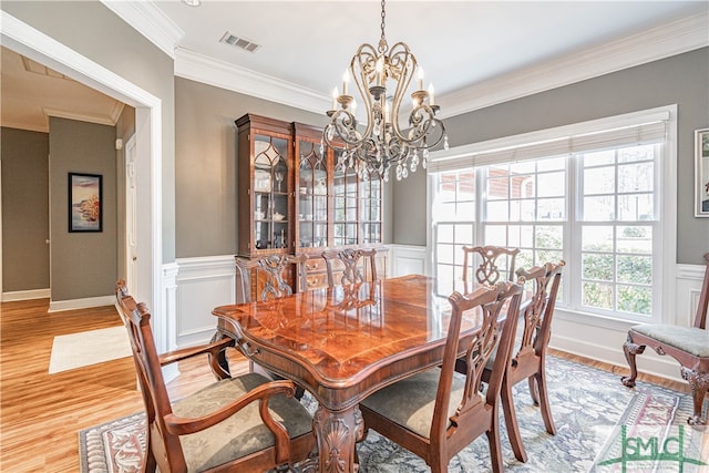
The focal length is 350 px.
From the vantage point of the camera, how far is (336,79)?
387cm

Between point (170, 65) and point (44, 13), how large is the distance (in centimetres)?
114

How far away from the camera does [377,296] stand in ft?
7.86

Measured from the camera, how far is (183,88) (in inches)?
132

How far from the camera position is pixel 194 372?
2.97 meters

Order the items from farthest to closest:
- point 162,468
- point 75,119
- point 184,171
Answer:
point 75,119 → point 184,171 → point 162,468

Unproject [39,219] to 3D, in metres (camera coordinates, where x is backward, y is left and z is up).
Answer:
(-5.77, 5.26, 0.28)

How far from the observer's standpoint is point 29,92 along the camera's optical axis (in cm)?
419

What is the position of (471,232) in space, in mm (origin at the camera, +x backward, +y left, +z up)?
(-4340, -1468, 56)

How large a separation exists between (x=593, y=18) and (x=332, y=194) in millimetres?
2838

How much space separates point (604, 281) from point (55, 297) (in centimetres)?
699

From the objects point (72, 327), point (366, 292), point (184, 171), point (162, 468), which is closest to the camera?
point (162, 468)

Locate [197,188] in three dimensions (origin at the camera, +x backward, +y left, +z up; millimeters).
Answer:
(-3475, 1577, 479)

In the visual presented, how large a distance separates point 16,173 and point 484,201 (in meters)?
7.18

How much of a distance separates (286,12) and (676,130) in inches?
128

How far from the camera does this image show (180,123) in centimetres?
334

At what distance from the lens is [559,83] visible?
345cm

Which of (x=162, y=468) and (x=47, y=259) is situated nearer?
(x=162, y=468)

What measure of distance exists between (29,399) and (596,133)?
5172 millimetres

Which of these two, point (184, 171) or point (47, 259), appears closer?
point (184, 171)

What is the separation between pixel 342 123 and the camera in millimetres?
2074

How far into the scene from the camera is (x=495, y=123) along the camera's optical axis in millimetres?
3977

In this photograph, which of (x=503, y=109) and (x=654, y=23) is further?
(x=503, y=109)
